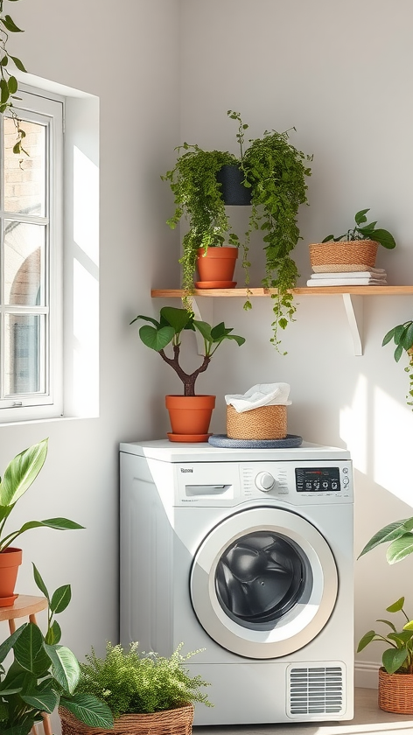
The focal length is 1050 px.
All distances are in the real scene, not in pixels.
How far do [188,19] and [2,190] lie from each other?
4.30ft

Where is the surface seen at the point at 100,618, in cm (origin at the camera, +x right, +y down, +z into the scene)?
(-37, 88, 366)

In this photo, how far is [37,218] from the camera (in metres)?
3.53

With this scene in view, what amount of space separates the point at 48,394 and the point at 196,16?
1.66 metres

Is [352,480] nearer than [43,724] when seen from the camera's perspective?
No

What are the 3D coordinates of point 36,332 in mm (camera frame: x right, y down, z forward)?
(-577, -120, 3558)

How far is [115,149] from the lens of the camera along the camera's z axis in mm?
3714

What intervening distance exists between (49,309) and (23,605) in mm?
1259

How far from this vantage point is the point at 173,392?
4167 mm

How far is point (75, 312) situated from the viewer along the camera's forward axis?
3.65 metres

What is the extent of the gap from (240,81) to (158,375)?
1.19 m

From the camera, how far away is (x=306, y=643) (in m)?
3.46

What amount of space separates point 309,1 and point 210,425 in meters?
1.68

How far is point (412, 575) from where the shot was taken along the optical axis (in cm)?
387

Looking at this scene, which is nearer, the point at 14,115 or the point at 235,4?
the point at 14,115

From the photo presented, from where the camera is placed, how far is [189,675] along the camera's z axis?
340cm

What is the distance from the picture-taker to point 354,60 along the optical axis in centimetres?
391

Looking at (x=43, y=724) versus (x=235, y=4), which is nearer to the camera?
(x=43, y=724)

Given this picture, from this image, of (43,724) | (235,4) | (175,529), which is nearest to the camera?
(43,724)

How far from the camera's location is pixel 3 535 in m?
3.21

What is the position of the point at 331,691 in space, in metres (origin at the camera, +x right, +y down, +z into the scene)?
(0.42, 1.08, 3.49)

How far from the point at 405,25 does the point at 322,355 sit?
125 centimetres

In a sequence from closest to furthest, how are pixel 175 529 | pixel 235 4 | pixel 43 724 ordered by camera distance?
pixel 43 724 < pixel 175 529 < pixel 235 4
